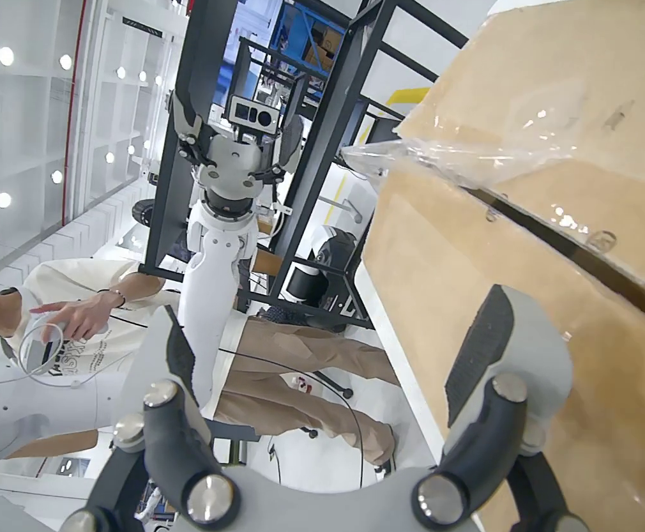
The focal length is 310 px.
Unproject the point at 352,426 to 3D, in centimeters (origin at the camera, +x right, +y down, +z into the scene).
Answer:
(8.9, 52.9, 97.7)

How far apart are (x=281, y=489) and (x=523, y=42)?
0.873 ft

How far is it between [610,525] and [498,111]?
0.210m

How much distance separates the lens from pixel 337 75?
3.015 feet

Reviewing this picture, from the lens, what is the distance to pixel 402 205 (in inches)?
10.87

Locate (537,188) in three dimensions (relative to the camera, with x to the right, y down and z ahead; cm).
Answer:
(10.5, -3.7, 14.5)

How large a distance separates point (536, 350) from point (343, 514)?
0.059 metres

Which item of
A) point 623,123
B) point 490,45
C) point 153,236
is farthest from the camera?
point 153,236

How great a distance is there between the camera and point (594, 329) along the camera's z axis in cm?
10.3

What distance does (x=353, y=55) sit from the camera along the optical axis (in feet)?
2.550

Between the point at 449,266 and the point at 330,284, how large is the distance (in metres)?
1.402

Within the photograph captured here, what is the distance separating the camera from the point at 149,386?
0.270 feet

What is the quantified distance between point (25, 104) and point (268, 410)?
17.498 feet

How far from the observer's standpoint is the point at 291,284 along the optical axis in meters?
1.654

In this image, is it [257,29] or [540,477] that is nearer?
[540,477]

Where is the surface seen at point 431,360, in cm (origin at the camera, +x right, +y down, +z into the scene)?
(6.9, 6.4, 19.5)

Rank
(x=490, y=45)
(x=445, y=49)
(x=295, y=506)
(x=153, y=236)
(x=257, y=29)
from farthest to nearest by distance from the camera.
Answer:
(x=257, y=29) > (x=445, y=49) > (x=153, y=236) > (x=490, y=45) > (x=295, y=506)

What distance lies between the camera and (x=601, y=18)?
0.136 meters

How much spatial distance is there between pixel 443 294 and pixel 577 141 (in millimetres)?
109

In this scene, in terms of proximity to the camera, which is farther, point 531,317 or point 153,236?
point 153,236

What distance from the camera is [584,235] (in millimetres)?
116

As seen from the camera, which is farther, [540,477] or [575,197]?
[575,197]

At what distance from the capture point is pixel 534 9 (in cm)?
18.7
